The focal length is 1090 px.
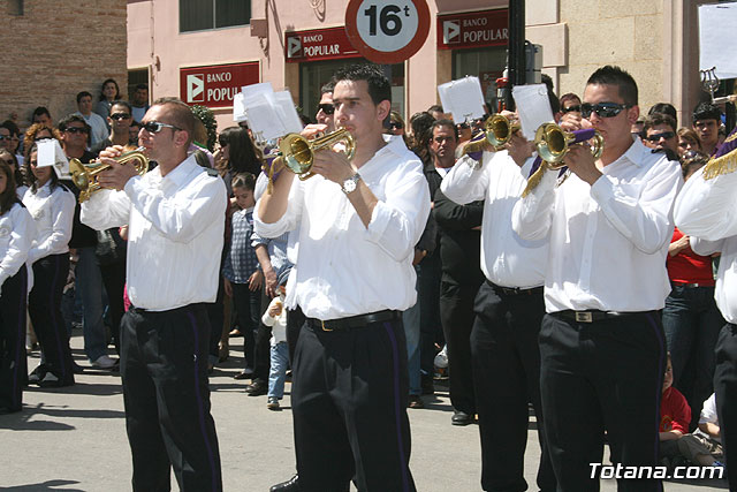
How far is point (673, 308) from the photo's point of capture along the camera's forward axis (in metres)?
7.70

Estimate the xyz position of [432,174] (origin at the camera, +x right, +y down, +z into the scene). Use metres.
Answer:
(0.54, -0.61, 9.27)

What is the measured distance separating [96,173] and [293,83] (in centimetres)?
1782

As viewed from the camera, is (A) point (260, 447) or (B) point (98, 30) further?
(B) point (98, 30)

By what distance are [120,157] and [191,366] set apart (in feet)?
3.77

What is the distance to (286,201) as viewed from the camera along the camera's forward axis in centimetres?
499

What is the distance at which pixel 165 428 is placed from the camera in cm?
541

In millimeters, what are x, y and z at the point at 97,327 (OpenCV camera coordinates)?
(-2670, 805, 10758)

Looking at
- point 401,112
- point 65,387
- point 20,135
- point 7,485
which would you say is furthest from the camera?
point 401,112

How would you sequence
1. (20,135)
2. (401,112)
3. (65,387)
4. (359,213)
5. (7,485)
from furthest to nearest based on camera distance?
(401,112) → (20,135) → (65,387) → (7,485) → (359,213)

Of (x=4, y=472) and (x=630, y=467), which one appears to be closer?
(x=630, y=467)

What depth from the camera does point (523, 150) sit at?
601cm

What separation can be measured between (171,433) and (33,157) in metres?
5.50

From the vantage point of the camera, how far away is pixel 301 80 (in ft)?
76.7

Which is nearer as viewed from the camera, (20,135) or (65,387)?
(65,387)

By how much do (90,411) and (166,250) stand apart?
12.5ft

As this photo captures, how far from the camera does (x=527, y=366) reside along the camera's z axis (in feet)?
20.3

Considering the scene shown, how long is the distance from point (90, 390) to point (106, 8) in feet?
41.5

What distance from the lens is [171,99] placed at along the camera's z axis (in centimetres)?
592

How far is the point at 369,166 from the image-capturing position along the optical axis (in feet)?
16.3

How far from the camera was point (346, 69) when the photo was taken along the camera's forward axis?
199 inches

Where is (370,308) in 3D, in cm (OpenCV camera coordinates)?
(1, 27, 473)

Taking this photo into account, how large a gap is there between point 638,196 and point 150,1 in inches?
906
